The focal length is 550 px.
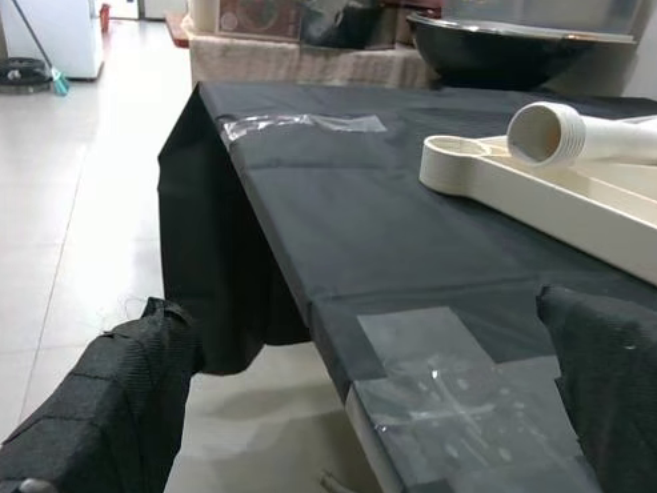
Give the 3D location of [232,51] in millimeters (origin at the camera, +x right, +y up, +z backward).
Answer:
(-205, 418, -1176)

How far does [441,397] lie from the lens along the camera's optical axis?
9.35 inches

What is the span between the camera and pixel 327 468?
39.71 inches

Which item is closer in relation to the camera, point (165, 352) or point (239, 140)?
point (165, 352)

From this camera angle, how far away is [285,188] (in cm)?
43.5

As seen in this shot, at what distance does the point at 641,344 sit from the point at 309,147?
18.63 inches

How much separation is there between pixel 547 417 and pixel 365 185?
26.6cm

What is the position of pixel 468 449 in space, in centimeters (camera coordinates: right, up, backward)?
(5.6, -8.1, -21.2)

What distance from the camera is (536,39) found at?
961 mm

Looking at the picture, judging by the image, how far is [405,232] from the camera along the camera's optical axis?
386 millimetres

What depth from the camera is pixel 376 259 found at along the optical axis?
348 millimetres

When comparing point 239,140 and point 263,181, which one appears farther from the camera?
point 239,140

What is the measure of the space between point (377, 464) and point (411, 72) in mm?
1179

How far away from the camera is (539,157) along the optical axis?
0.423 metres

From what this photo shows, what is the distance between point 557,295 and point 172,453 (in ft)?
0.238

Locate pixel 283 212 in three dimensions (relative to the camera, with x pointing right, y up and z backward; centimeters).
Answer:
(-3.3, 2.4, -39.7)

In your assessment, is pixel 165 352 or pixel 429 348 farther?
pixel 429 348

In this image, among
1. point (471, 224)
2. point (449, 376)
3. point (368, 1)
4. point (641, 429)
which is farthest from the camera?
point (368, 1)

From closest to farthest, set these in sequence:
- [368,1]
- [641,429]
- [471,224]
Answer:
[641,429] < [471,224] < [368,1]

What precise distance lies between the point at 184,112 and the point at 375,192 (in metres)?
0.425

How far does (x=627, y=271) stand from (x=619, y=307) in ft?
1.036

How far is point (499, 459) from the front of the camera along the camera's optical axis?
0.209 meters

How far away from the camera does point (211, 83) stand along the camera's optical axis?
0.746m
